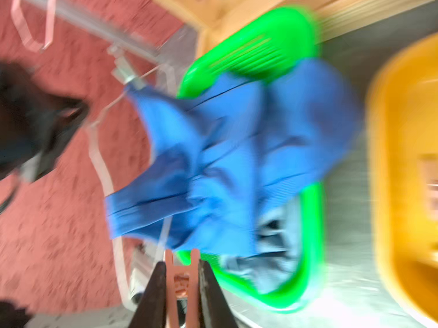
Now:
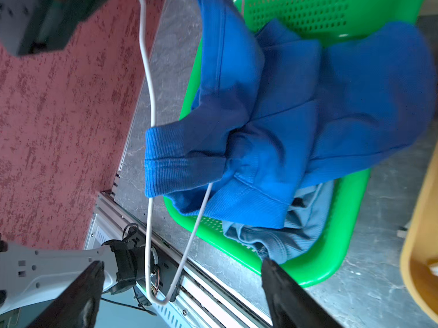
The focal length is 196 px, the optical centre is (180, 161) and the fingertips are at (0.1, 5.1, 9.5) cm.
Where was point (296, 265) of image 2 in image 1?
[287, 289]
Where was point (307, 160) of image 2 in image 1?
[256, 187]
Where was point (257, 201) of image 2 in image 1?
[227, 231]
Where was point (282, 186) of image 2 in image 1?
[240, 214]
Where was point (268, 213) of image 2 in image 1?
[239, 240]
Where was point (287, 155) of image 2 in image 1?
[237, 187]
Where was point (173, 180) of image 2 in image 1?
[127, 223]
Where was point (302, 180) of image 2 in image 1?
[260, 205]
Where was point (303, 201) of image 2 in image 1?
[278, 224]
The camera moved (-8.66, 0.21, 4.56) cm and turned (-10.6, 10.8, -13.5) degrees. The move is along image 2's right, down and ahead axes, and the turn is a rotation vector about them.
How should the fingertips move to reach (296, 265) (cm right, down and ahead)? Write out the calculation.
Match in image 1: (287, 289)
Lens distortion: small
With the camera's turn undone = (287, 289) rotated by (10.6, -10.8, 13.5) degrees = (213, 250)
Parallax in x = 213 - 296 = -83 px
Pixels from centre = 213 - 180 = 33 px
Depth = (focal length · move right - pixels from centre · move ahead) / parallax = (196 · (-8.66) - 33 · 4.56) / (-83) = (-1697.36 - 150.48) / (-83) = -1847.84 / (-83) = 22.3 cm
Right of the camera ≈ 13.2 cm
Down from the camera ≈ 11.1 cm
Offset = (right, down, depth) - fingertips = (13.2, 11.1, 22.3) - (0.1, 5.1, 9.5) = (13.1, 6.0, 12.8) cm
Is that point where the fingertips would close? no
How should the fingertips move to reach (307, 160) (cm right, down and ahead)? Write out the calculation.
Match in image 1: (256, 187)
Lens distortion: small
With the camera's turn undone = (256, 187) rotated by (10.6, -10.8, 13.5) degrees = (212, 162)
Parallax in x = 212 - 307 = -95 px
Pixels from centre = 212 - 180 = 32 px
Depth = (focal length · move right - pixels from centre · move ahead) / parallax = (196 · (-8.66) - 32 · 4.56) / (-95) = (-1697.36 - 145.92) / (-95) = -1843.28 / (-95) = 19.4 cm
Right of the camera = (x - centre x) · depth / focal length = (307 - 180) · 19.4 / 196 = 12.6 cm
Down from the camera = (y - centre y) · depth / focal length = (160 - 161) · 19.4 / 196 = -0.1 cm
Offset = (right, down, depth) - fingertips = (12.6, -0.1, 19.4) - (0.1, 5.1, 9.5) = (12.5, -5.2, 9.9) cm
Is that point where the fingertips would close? no
